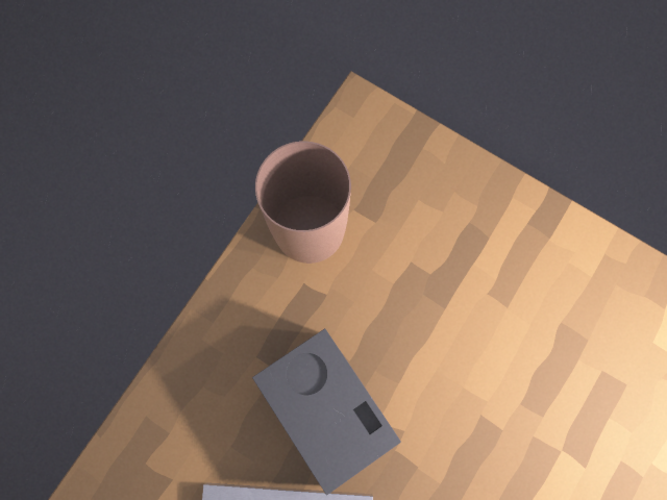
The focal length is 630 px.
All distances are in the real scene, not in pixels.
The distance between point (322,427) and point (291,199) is 30 centimetres.
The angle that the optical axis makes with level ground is 77 degrees.
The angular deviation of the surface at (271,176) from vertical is 0 degrees.
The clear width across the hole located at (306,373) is 5 centimetres.
